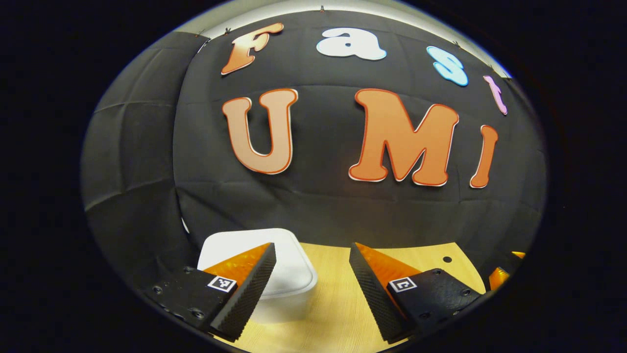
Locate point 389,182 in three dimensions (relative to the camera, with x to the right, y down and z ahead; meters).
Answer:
(0.232, 0.013, 0.436)

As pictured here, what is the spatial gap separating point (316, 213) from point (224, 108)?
517mm

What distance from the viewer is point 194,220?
0.590 m

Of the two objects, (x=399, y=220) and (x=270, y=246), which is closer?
(x=270, y=246)

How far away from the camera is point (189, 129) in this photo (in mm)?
462

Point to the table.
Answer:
(333, 314)

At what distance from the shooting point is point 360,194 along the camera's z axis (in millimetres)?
470

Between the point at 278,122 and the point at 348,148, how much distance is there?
0.688ft

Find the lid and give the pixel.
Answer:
(289, 267)

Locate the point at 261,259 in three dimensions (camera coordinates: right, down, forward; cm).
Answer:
(-4.3, 7.6, 11.0)

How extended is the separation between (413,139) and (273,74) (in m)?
0.462

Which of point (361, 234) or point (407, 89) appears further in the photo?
point (361, 234)

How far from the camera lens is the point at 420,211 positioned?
42.2cm

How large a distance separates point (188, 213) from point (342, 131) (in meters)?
0.799

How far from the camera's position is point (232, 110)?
16.55 inches

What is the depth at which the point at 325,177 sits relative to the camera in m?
0.460

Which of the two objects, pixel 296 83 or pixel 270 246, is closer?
pixel 270 246

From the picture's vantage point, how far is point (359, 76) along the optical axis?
0.331m

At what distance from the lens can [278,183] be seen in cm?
48.6
